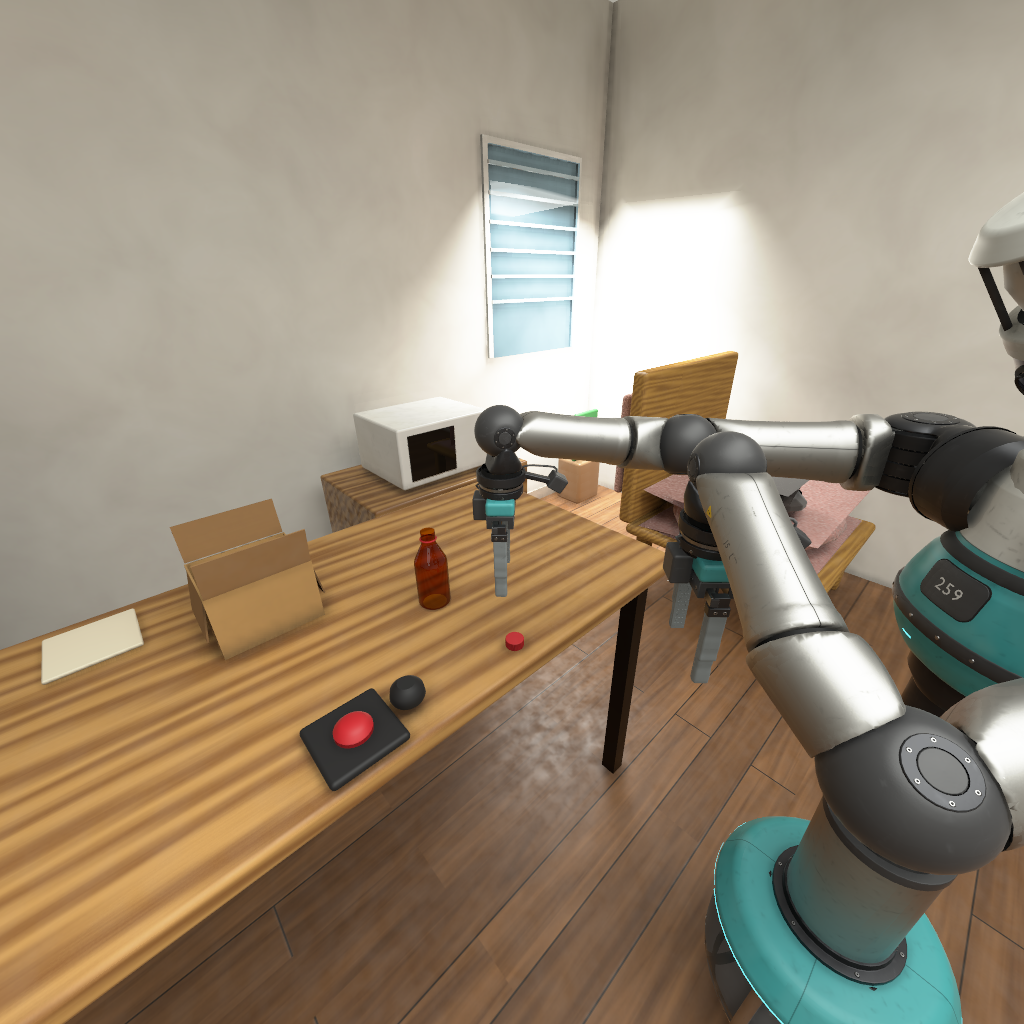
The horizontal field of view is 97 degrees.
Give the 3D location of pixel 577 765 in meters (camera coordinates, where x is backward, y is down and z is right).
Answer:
(-1.442, 0.806, 0.208)

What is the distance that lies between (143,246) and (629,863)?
2336 mm

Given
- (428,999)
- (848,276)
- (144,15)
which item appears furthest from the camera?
(848,276)

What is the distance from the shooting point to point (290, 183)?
166.1 centimetres

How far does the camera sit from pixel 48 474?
147.6 cm

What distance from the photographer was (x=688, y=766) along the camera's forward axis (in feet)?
4.705

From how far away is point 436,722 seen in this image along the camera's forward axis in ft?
2.251

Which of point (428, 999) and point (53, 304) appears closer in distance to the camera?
point (428, 999)

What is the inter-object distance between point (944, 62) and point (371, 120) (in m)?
2.097

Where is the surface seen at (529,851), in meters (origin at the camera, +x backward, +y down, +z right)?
(-1.226, 0.918, 0.047)

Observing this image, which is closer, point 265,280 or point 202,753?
point 202,753

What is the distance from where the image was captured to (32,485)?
145.9 centimetres

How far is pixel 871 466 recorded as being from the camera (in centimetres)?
58.6

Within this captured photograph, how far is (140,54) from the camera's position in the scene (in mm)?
1321

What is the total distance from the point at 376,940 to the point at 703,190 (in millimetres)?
3183

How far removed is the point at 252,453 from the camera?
6.132 ft

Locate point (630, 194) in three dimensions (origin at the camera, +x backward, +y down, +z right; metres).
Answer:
(-2.574, -1.802, 0.673)

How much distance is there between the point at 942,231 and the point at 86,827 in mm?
2886

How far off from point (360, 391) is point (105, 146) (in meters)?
1.045

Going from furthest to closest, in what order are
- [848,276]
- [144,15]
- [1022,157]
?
[848,276], [1022,157], [144,15]

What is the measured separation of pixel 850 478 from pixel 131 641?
1.220 meters

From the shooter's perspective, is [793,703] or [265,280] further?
[265,280]

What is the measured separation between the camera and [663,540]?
1.977m
